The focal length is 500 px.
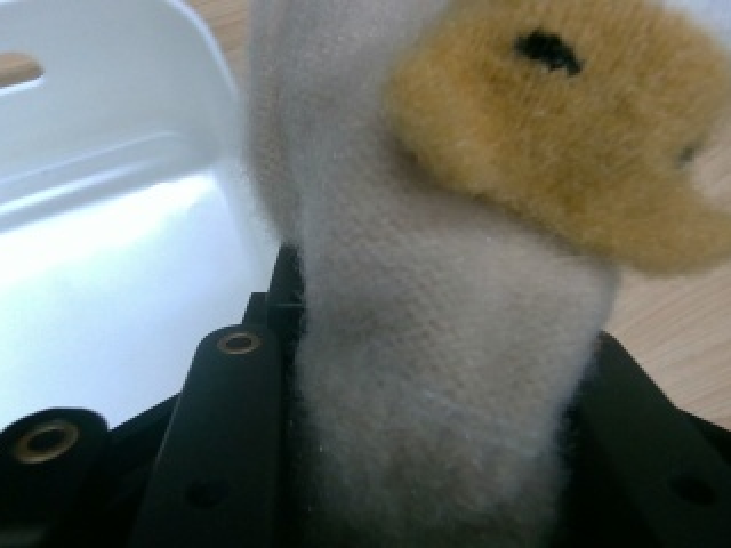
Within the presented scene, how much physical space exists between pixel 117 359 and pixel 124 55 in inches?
5.56

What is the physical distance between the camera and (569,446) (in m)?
0.064

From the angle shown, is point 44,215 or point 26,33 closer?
point 26,33

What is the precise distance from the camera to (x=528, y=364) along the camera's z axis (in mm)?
60

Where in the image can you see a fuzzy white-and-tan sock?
(455,229)

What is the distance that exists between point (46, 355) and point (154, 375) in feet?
0.170

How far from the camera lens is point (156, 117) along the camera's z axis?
0.252 meters

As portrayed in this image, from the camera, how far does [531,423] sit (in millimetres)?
61

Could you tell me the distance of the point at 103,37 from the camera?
0.677 ft

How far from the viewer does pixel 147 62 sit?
225 mm

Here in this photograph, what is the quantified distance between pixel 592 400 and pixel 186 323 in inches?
8.41

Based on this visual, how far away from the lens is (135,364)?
9.29 inches

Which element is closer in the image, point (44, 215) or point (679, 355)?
point (44, 215)

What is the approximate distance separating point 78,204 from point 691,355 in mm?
336

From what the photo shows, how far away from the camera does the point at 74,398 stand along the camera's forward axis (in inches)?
9.02

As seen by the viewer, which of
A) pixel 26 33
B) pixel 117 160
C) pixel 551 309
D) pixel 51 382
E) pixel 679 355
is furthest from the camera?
pixel 679 355

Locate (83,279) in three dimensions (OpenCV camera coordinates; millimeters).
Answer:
(-140, 3, 239)

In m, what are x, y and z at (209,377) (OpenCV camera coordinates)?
(-0.022, 0.015, 0.069)
